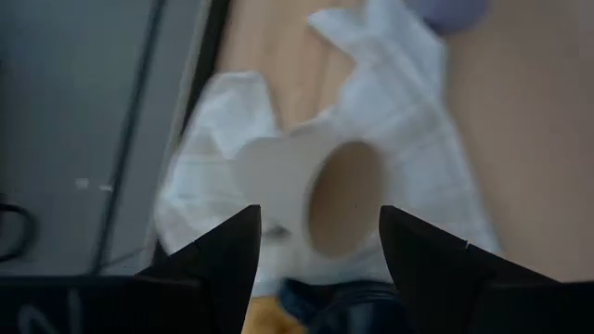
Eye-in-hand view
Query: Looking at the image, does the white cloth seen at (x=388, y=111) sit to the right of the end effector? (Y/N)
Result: Y
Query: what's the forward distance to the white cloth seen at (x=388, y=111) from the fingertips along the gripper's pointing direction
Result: About 125 millimeters
